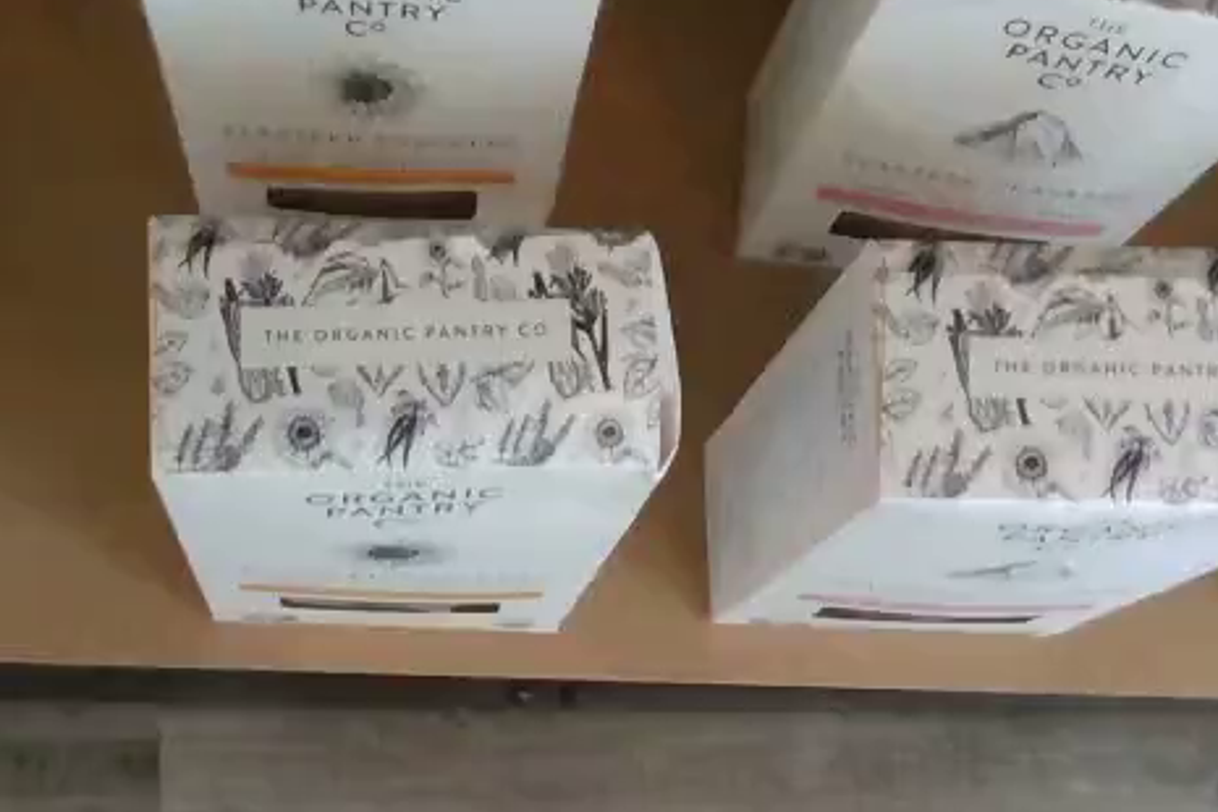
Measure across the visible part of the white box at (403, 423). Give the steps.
Actual span ≈ 12.3 cm
Edge pixels: (152, 416), (676, 432)
Apparent span = √((676 - 152)² + (432 - 416)²) = 524 px
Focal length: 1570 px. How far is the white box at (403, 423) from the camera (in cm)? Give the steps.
Distance from the camera = focal length × actual span / apparent span = 1570 × 12.3 / 524 = 36.9 cm
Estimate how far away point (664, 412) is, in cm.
37.2
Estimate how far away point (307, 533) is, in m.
0.411
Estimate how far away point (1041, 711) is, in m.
0.623
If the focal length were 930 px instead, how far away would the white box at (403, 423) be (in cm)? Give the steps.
Distance from the camera = focal length × actual span / apparent span = 930 × 12.3 / 524 = 21.8 cm
